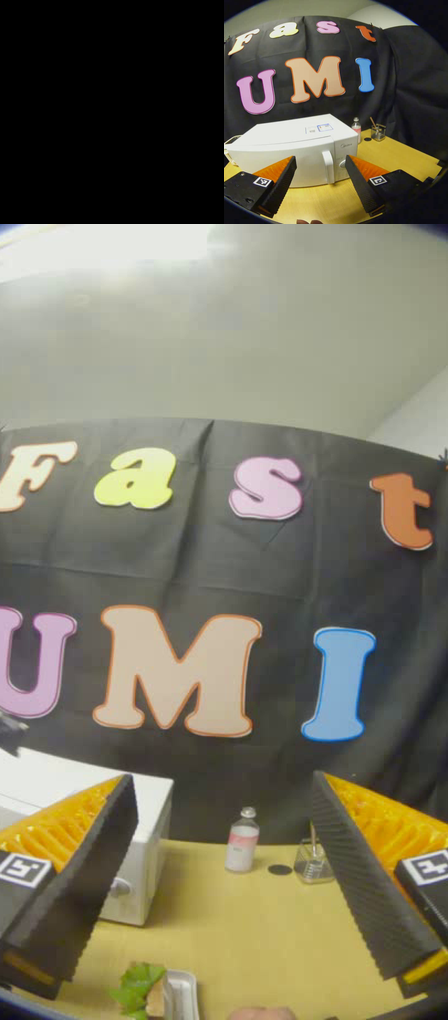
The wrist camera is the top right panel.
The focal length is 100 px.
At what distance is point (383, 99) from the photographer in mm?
752

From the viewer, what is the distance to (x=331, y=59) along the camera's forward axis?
560 mm

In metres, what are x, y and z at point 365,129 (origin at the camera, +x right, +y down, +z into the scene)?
(0.239, 0.150, 0.748)

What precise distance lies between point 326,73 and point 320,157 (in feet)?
1.717

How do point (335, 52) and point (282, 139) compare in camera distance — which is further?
point (335, 52)

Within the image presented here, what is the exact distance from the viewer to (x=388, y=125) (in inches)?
32.93

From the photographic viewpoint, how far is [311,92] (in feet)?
1.832

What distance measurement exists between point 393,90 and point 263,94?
0.993 metres

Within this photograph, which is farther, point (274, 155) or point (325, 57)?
point (325, 57)

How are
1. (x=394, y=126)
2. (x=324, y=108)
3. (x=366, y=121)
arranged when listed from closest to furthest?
(x=324, y=108) < (x=366, y=121) < (x=394, y=126)

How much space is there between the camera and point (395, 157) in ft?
1.243

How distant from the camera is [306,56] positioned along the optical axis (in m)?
0.519

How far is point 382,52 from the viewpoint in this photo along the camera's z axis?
669mm

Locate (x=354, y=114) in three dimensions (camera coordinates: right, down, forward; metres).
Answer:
(0.133, 0.018, 0.689)

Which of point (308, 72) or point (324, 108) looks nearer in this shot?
point (308, 72)

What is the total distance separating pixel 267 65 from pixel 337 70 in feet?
1.476

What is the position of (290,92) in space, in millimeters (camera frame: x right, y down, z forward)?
(-261, -131, 520)

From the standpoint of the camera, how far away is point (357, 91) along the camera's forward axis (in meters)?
0.657

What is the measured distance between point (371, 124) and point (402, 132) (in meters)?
0.397

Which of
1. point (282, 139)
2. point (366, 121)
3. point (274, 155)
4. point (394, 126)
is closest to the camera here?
point (274, 155)

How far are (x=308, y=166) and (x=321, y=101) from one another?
17.38 inches

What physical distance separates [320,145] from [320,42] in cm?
71.4

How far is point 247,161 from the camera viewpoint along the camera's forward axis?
0.156m
